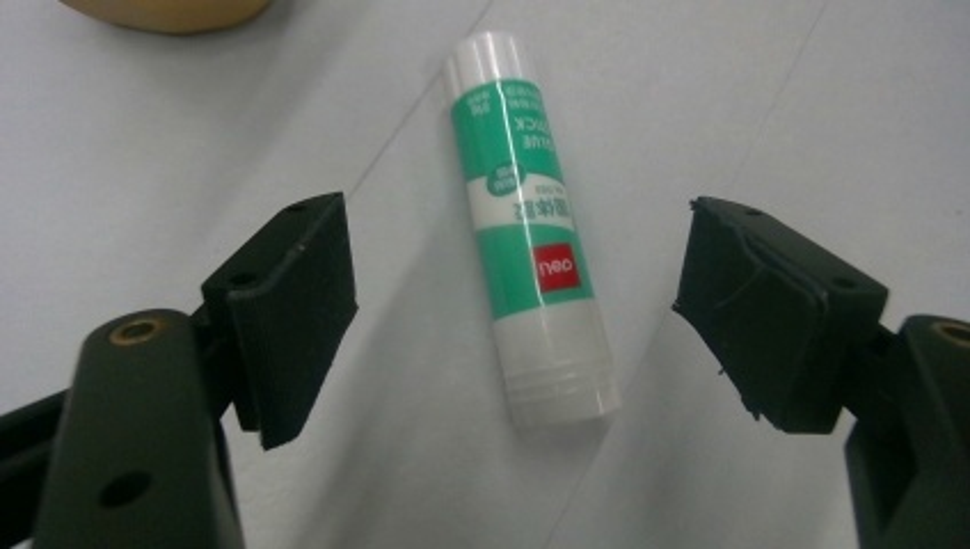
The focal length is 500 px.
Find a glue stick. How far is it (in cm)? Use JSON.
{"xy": [527, 225], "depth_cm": 11.3}
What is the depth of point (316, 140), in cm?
14.0
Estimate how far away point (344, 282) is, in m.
0.100
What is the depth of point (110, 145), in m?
0.137
